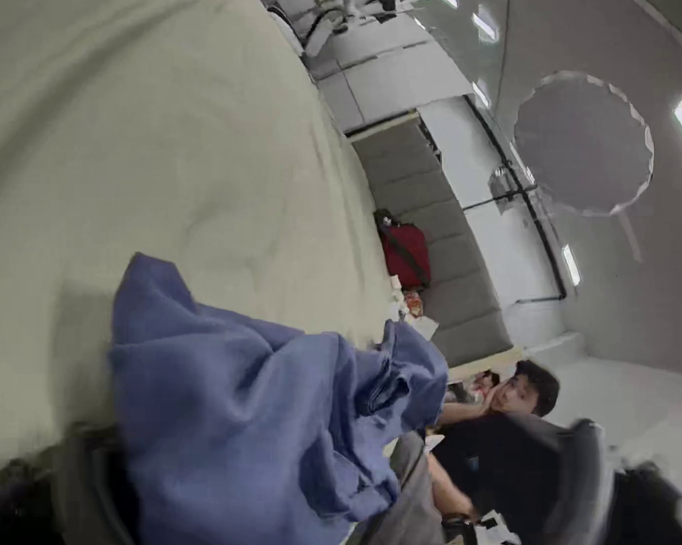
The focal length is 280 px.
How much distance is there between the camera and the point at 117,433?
6.0cm

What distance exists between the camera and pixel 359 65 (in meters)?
2.762

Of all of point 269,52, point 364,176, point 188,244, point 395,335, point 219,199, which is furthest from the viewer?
point 364,176

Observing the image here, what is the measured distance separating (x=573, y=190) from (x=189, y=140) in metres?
1.643

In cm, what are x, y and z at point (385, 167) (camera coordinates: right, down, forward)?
(20.1, -47.1, 119.8)

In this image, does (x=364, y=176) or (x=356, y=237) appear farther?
(x=364, y=176)

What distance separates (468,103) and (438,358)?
28.103 feet

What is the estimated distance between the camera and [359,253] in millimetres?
551

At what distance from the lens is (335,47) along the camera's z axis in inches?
116.17

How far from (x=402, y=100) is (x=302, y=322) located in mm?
2992

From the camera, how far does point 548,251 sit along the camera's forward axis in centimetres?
549.5

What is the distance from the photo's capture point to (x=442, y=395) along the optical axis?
0.294m

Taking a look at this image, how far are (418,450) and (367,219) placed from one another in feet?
2.082

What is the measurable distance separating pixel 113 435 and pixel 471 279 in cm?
107.8

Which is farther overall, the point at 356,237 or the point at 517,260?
the point at 517,260

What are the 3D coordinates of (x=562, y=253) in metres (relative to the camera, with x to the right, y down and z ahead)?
(5.235, -0.480, 5.340)

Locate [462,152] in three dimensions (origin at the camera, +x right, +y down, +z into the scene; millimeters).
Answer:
(3079, -3071, 6344)

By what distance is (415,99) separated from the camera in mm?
2461

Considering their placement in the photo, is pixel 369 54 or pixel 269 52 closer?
pixel 269 52

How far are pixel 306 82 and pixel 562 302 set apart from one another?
7719 millimetres

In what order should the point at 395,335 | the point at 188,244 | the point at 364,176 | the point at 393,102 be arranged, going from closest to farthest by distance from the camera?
the point at 188,244 < the point at 395,335 < the point at 364,176 < the point at 393,102

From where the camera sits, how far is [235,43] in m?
0.260

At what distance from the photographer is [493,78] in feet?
20.449
